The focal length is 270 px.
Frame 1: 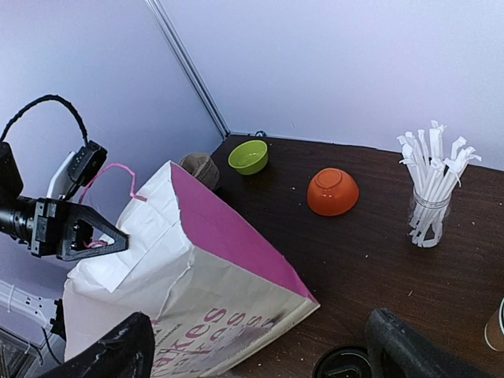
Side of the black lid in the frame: right.
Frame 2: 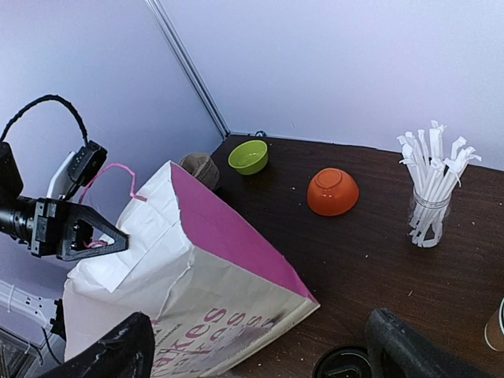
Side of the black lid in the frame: right.
